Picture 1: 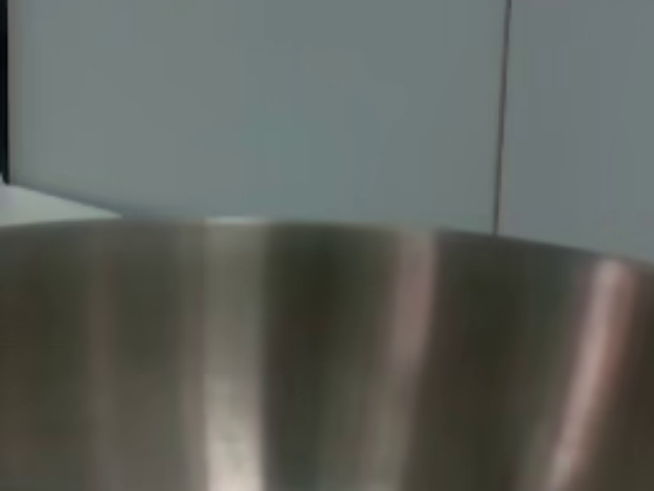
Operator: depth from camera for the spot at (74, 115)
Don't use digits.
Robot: ninety-one centimetres
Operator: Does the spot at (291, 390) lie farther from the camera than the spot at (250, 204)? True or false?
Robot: false
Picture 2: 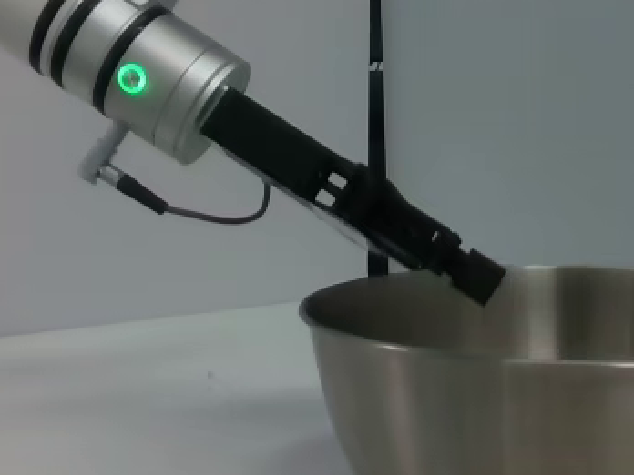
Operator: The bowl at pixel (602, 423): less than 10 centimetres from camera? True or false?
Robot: false
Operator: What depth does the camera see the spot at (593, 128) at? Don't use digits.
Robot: seventy-seven centimetres
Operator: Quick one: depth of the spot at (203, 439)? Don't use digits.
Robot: fifty-seven centimetres
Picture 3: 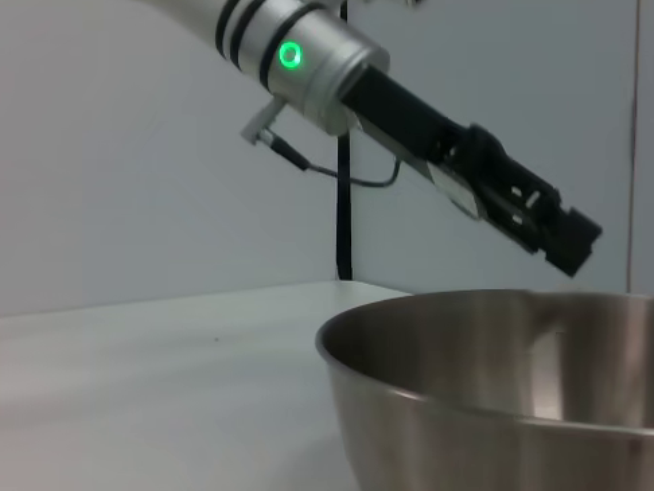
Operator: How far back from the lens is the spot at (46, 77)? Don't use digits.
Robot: seventy-nine centimetres
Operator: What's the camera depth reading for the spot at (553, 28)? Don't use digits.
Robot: seventy-one centimetres
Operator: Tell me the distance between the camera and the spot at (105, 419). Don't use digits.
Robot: fifty centimetres
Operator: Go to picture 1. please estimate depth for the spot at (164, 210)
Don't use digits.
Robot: eighty-six centimetres
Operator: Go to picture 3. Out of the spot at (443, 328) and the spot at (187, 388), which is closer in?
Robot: the spot at (443, 328)
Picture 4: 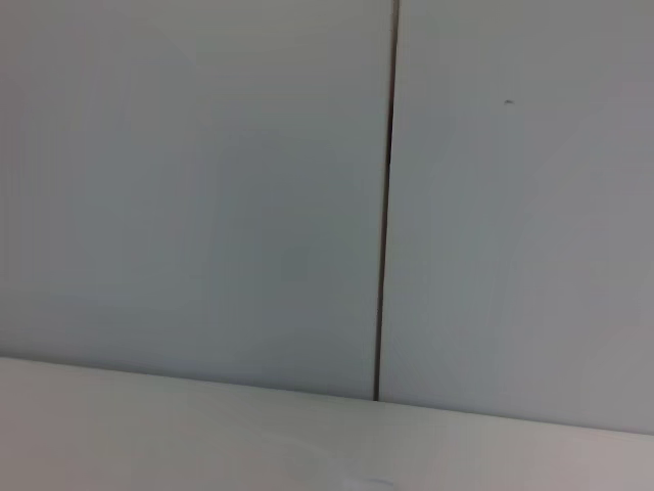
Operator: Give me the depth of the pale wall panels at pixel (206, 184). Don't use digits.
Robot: forty-five centimetres
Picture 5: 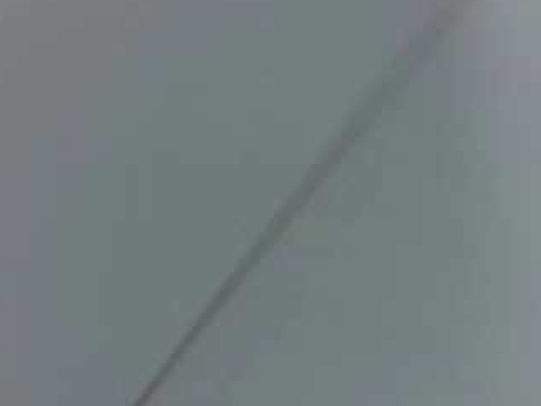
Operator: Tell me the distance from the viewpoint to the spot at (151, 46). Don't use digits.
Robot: sixty-nine centimetres
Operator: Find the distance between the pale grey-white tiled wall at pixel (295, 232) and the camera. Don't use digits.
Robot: fifty-nine centimetres
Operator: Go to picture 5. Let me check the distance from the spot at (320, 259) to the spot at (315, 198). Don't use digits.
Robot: four centimetres
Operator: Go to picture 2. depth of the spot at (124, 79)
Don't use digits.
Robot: forty-nine centimetres
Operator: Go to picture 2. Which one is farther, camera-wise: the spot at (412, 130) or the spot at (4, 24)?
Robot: the spot at (412, 130)
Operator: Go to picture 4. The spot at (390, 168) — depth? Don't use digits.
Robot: forty-three centimetres
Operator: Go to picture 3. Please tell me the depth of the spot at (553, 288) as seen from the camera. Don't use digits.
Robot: seventy-four centimetres
